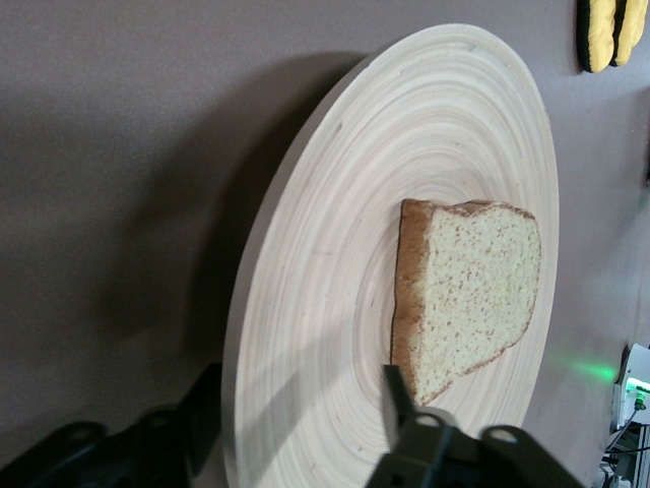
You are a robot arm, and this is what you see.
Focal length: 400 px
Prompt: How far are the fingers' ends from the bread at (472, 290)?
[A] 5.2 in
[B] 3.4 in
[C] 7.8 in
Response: [A]

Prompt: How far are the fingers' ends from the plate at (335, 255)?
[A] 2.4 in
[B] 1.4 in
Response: [A]

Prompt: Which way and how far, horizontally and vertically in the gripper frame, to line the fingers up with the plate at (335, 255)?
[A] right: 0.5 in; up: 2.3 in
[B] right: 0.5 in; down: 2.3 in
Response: [A]

